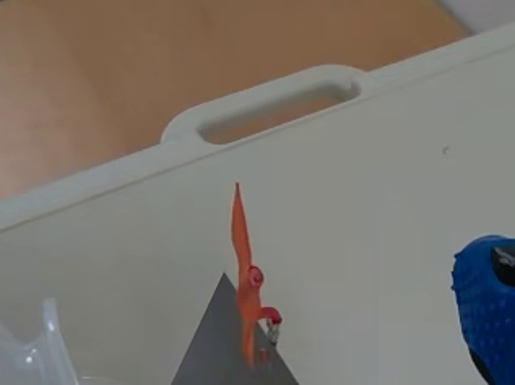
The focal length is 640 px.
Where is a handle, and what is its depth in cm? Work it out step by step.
Position in the image: (337, 82)
Edge pixels: (165, 130), (361, 75)
Size in the image = sqrt((361 - 165)^2 + (130 - 75)^2) = 204 px
Physical size ≈ 12.4 cm
Depth = focal length * physical size / size in the image = 640 * 12.4 / 204 = 38.9 cm
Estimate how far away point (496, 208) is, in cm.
33.6
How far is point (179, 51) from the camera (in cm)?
70.7
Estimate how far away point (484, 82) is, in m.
0.384
